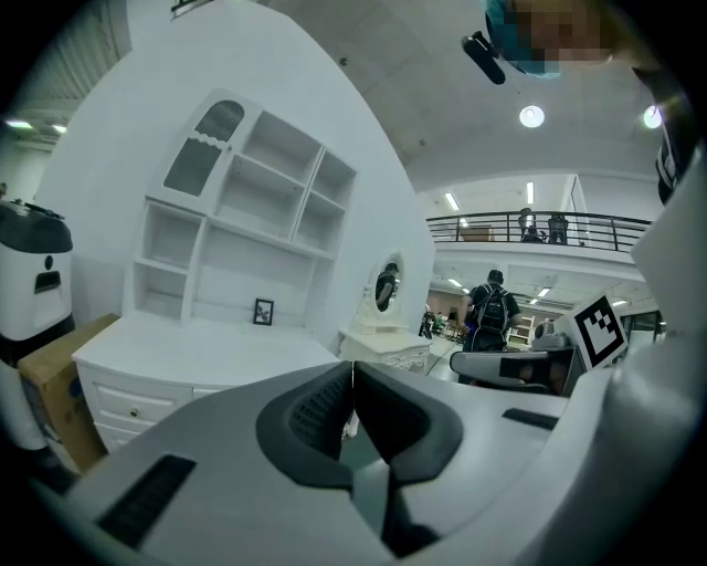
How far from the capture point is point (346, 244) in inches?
56.58

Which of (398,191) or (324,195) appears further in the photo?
(398,191)

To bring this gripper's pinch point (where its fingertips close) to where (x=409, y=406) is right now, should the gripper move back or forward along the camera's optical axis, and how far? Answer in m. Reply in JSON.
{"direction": "back", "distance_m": 0.053}

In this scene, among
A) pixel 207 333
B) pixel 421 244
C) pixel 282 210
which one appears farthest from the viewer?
pixel 421 244

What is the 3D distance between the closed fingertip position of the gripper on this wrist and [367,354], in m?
1.23

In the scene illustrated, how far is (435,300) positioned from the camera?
687.5cm

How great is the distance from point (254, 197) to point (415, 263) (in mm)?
2074

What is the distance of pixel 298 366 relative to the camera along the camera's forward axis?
0.67 metres

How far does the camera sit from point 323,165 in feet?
3.47

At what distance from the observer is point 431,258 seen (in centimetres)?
265.4

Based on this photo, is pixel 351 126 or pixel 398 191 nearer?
pixel 351 126

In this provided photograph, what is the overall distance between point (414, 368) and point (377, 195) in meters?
1.90

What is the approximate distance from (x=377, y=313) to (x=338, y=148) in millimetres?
1631

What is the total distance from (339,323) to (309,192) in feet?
3.59

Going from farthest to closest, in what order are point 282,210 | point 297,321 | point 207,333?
point 297,321
point 282,210
point 207,333

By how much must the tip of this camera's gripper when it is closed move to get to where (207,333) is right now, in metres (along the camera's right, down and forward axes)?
(-0.720, 0.195, 0.530)

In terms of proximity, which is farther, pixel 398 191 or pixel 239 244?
pixel 398 191

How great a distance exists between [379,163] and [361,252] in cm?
104.0

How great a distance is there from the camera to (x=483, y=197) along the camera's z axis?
4.35m

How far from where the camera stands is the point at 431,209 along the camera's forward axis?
5563 millimetres

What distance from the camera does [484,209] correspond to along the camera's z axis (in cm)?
442.2

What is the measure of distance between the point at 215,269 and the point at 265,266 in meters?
0.31

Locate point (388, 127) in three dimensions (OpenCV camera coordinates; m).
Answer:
(1.062, -4.799, 4.044)

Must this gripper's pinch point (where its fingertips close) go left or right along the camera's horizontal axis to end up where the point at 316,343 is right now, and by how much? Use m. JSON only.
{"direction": "left", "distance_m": 0.242}

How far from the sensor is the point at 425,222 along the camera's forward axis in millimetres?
2424

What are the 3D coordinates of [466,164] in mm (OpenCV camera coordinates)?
(3323, -3489, 3777)

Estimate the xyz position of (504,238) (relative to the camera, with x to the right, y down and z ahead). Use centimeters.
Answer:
(437.9, -128.4, 383.3)
